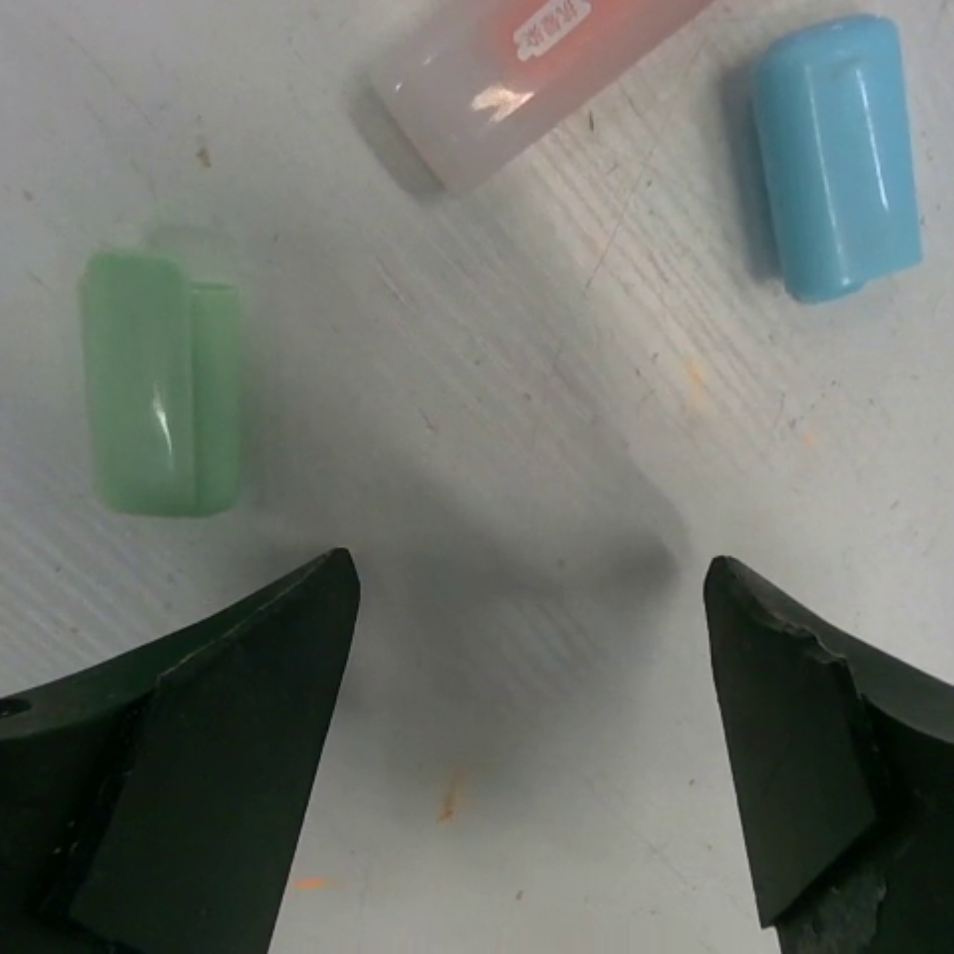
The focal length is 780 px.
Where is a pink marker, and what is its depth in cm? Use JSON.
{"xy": [496, 68], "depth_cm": 11.6}
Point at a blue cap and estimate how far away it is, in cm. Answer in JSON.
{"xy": [829, 96], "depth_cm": 12.0}
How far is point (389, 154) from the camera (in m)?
0.130
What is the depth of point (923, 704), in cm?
8.0
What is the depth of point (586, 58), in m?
0.118
